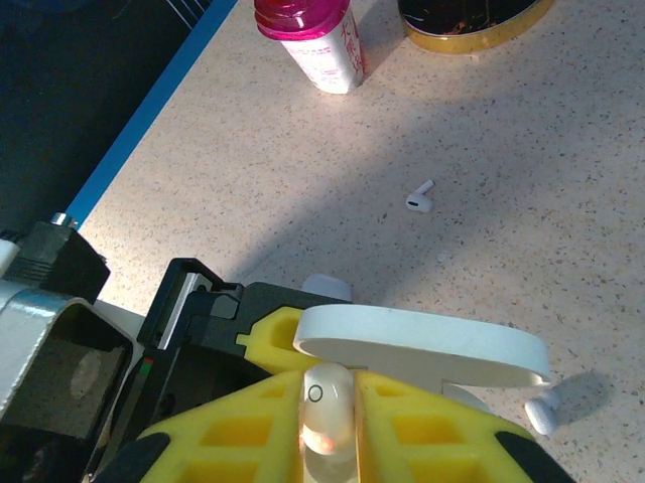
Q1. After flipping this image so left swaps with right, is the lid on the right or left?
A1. left

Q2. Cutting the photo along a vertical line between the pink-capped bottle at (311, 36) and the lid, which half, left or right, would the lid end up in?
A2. right

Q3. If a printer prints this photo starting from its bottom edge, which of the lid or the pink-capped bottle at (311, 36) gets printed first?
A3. the lid

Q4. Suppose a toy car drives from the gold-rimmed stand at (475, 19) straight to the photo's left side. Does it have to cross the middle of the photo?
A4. yes

